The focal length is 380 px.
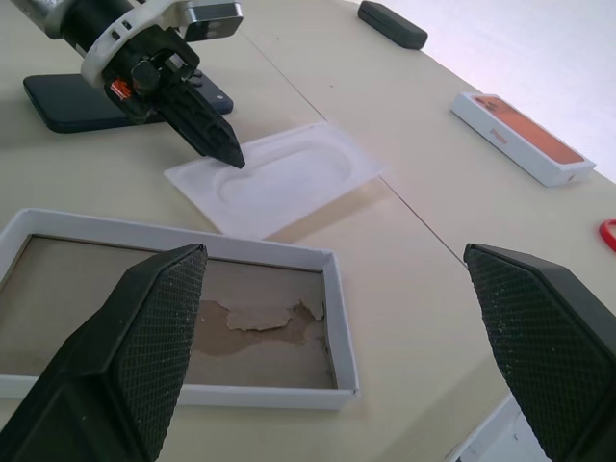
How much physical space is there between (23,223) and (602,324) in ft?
0.91

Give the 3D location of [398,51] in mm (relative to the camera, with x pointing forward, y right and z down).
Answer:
(731, 186, -344)

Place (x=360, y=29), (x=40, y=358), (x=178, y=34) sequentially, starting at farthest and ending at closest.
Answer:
(x=360, y=29) > (x=178, y=34) > (x=40, y=358)

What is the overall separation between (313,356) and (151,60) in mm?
219

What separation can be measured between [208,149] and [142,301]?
25.4 cm

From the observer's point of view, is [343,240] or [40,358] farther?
[343,240]

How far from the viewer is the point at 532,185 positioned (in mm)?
473

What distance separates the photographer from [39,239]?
231 millimetres

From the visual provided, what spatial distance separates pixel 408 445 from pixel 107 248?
0.689 feet

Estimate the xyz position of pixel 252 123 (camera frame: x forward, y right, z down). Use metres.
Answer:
(0.386, -0.051, -0.107)

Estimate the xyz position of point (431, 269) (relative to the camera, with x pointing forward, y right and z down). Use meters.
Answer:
(0.309, 0.105, 0.032)

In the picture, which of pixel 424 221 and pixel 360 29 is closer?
pixel 424 221

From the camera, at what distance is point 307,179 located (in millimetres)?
345

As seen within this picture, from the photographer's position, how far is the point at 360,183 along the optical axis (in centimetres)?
36.6

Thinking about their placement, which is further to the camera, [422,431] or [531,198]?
[531,198]

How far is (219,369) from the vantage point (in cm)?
20.1

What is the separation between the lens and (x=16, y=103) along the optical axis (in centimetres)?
31.0

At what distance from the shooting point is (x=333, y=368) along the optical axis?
22.0 centimetres

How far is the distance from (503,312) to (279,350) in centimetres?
15.7

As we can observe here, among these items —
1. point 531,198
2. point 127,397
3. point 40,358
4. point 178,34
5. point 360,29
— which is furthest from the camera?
point 360,29

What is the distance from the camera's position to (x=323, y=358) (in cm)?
22.3

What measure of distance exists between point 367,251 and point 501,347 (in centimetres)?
21.8

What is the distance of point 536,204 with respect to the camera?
1.450 ft
